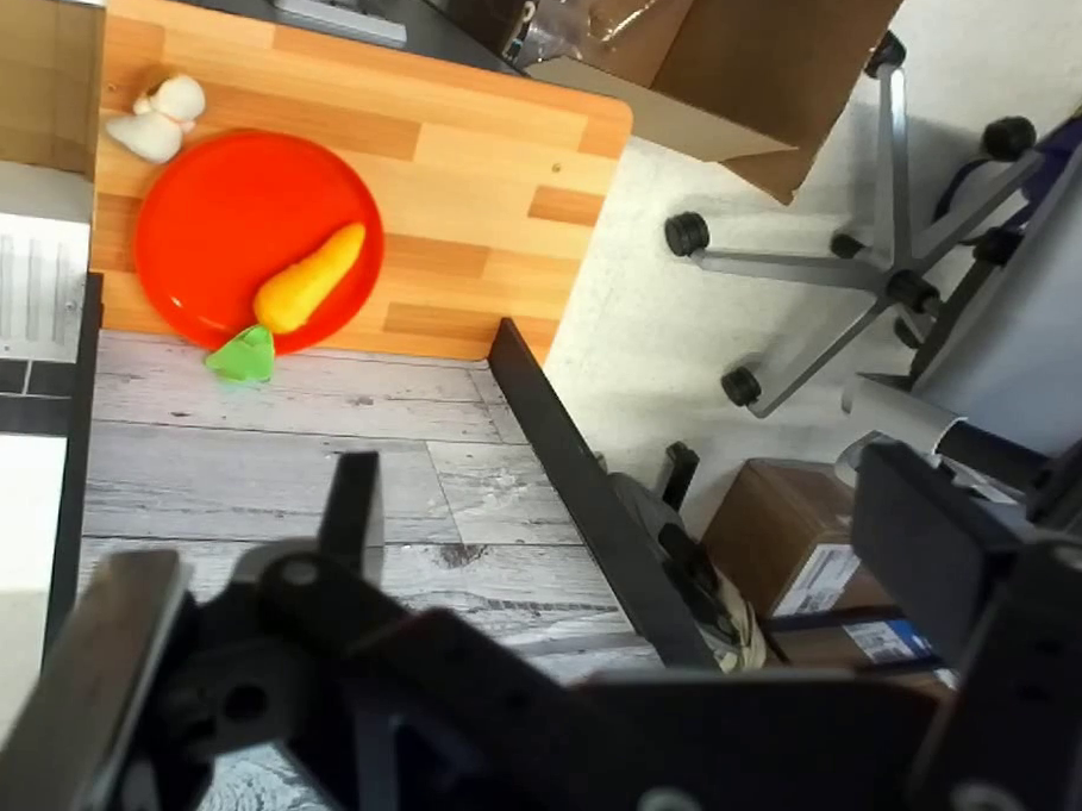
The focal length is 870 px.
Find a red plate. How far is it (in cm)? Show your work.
Position in the image: (224, 211)
Opposite edges: (131, 234), (386, 249)
Size in pixels = √((386 - 131)² + (249 - 234)²) = 255 px
Actual size ≈ 18.5 cm
Depth = focal length × actual size / size in pixels = 870 × 18.5 / 255 = 63.1 cm
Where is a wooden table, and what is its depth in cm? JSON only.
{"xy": [486, 168], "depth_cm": 68.5}
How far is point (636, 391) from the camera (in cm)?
150.1
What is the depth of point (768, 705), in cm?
9.1
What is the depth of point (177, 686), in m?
0.101
